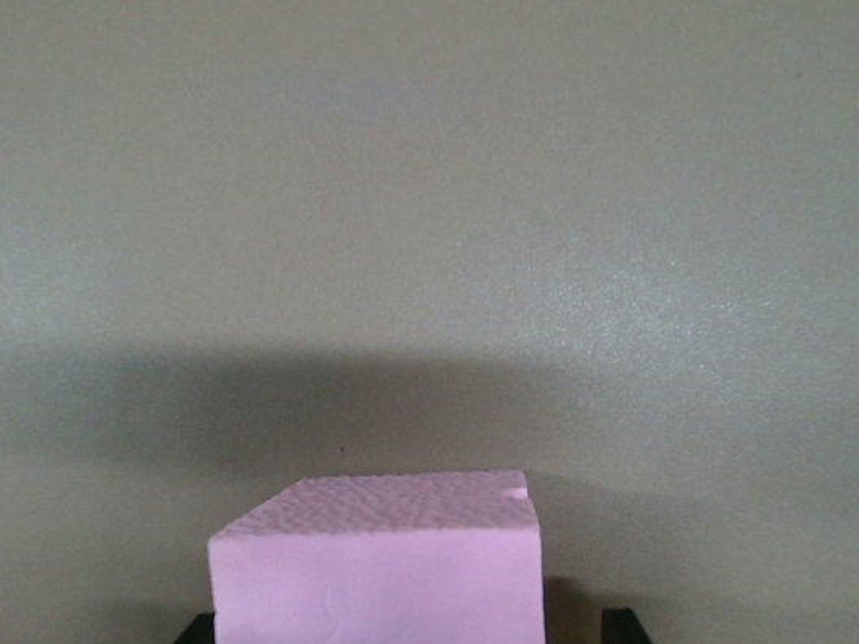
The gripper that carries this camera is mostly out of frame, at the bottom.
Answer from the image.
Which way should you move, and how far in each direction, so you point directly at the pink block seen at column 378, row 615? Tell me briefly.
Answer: You'd go 0.3 cm left and 2.8 cm up.
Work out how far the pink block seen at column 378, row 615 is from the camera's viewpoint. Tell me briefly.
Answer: 10.6 cm from the camera.
